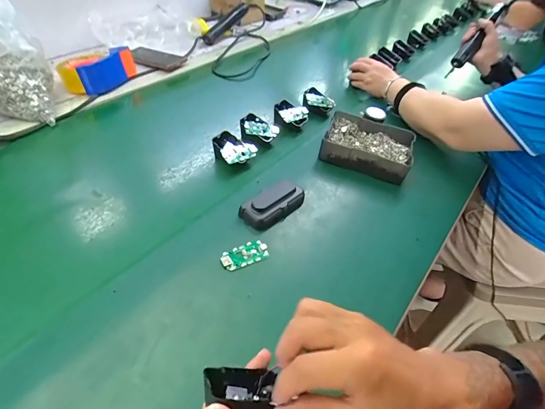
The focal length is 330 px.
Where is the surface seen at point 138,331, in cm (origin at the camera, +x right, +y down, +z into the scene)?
(-14.5, 13.7, 35.9)

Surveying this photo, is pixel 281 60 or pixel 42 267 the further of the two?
pixel 281 60

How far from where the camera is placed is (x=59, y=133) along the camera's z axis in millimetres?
714

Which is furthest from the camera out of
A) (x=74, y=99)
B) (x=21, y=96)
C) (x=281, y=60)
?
(x=281, y=60)

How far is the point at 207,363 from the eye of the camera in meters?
0.361

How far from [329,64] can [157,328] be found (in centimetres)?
123.0

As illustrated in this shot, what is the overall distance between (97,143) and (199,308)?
1.889 feet

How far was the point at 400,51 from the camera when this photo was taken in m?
1.012

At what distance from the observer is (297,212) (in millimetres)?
512

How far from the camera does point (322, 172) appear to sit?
601mm

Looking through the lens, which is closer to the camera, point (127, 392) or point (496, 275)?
point (127, 392)

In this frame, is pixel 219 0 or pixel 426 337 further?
pixel 219 0

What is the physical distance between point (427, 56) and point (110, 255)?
1206mm

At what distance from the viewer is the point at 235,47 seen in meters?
1.113

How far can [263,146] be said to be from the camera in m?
0.628

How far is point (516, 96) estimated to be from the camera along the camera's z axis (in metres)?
0.561

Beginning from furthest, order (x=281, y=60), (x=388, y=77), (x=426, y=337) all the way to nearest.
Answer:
(x=281, y=60), (x=426, y=337), (x=388, y=77)

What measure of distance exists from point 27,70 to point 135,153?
0.281 meters

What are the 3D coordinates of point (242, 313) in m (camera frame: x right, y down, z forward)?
(-0.037, 0.134, 0.406)

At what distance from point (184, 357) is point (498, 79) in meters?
0.965

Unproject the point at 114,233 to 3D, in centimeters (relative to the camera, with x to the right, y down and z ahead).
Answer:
(-40.6, 7.4, 84.8)

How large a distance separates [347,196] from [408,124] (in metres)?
0.289

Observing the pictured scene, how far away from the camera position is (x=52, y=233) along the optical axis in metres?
0.739
